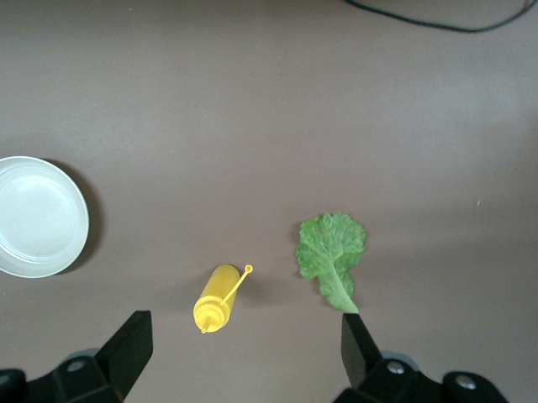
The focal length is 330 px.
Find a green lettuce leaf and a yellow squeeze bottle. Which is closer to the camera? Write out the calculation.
Green lettuce leaf: at (331, 243), depth: about 53.3 cm
Yellow squeeze bottle: at (213, 306), depth: about 40.9 cm
Comparison: 40.9 < 53.3
Closer: yellow squeeze bottle
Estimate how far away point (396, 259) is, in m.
0.554
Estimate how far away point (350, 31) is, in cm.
50.6
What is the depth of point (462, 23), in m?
0.505
